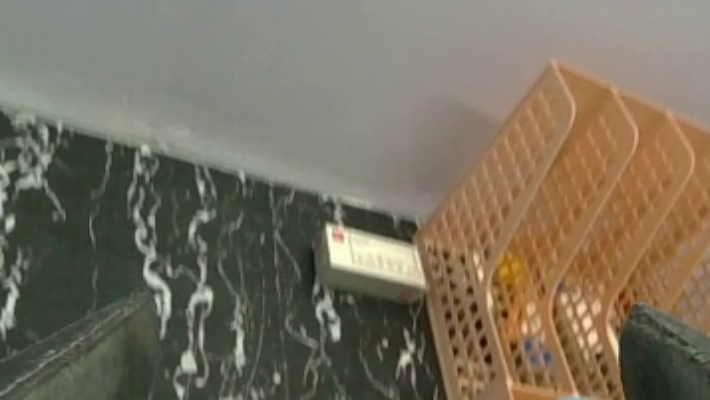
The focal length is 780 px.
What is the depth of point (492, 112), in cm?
89.2
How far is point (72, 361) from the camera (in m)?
0.11
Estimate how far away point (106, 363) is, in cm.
12.2
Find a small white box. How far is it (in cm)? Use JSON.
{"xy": [366, 263], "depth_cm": 79.8}
